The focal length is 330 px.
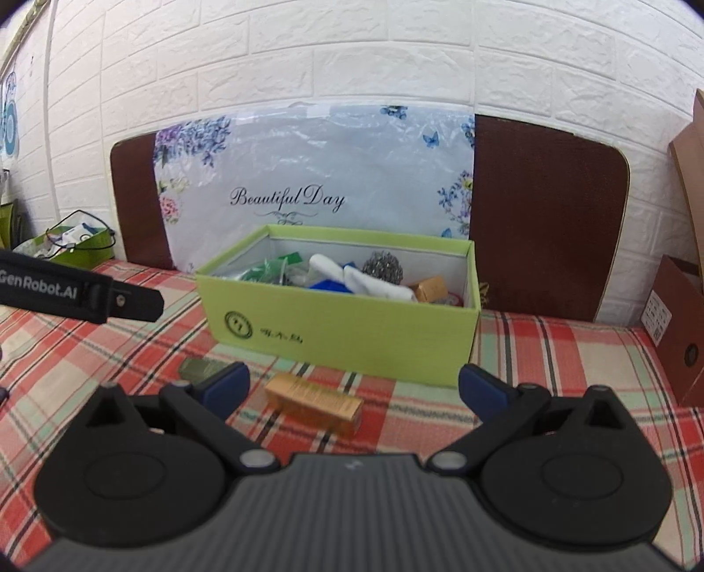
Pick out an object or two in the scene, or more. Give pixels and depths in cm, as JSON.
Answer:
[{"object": "small olive-green box", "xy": [200, 368], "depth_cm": 28.5}, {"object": "small gold box", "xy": [315, 398], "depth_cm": 25.0}, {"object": "lime-green open box", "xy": [343, 330], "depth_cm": 28.8}]

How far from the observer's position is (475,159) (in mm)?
338

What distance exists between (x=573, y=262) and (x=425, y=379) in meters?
0.251

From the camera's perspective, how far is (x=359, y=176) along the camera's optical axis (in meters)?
0.382

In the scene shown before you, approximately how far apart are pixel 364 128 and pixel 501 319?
0.286 metres

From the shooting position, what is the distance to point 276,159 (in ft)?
1.307

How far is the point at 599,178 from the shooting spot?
29.7 cm

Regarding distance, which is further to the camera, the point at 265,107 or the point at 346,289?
the point at 265,107

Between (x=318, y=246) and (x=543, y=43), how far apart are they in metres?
0.403

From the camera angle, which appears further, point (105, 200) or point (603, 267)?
point (105, 200)

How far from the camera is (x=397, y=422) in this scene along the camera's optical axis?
0.262 m

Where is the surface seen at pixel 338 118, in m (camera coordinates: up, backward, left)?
(0.203, -0.356, 0.018)

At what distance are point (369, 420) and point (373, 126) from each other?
0.315 m

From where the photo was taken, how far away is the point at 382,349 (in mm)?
286

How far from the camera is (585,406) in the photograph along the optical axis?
0.069m

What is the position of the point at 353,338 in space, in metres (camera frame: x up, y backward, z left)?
(-0.046, -0.289, 0.000)

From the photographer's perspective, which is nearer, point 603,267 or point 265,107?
point 603,267

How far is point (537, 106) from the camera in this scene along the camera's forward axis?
30.3 centimetres
